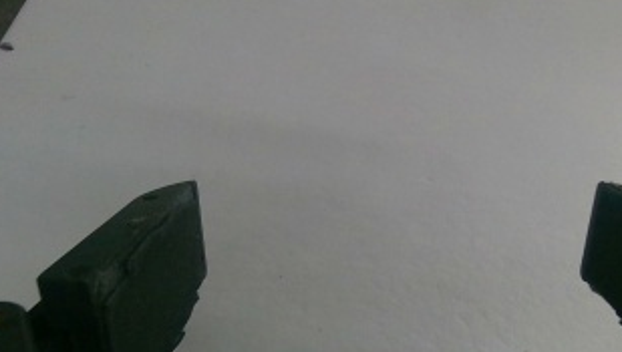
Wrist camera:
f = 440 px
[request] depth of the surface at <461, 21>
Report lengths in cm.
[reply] That's 24.6 centimetres.
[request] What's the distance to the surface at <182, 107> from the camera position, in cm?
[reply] I'd say 16.5 centimetres.
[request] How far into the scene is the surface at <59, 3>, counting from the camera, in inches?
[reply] About 7.4 inches.
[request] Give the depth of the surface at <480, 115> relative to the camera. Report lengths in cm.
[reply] Roughly 20.0 centimetres from the viewpoint.
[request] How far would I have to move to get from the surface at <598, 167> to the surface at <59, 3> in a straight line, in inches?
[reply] It's about 9.7 inches.
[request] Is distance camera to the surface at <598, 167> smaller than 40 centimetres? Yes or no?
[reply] yes
